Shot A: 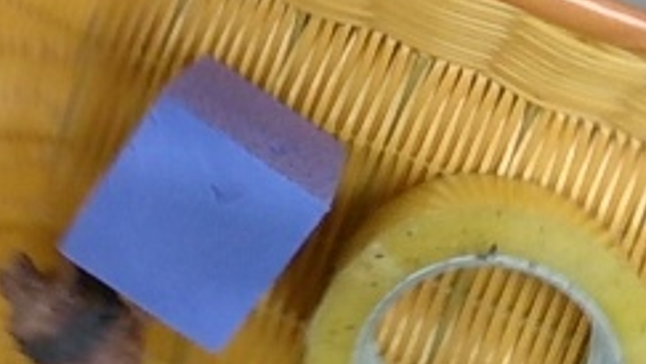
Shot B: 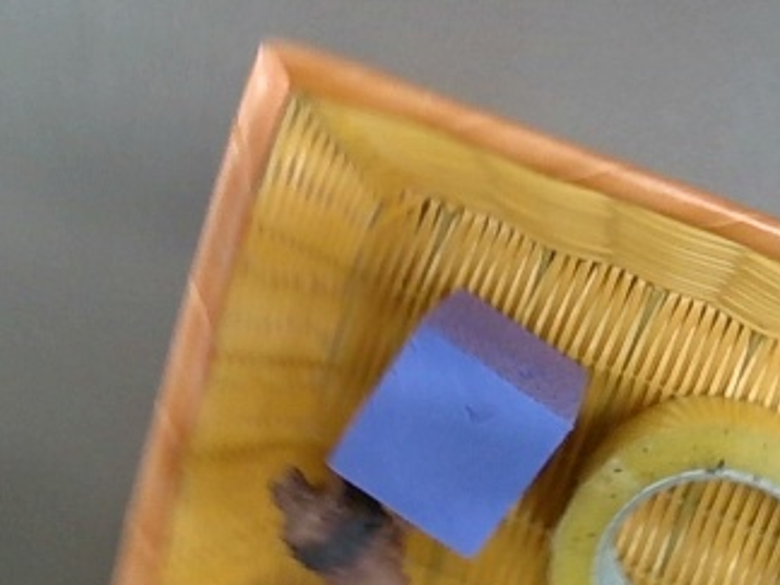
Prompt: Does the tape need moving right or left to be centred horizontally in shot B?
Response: left

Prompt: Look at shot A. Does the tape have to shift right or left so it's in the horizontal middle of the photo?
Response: left

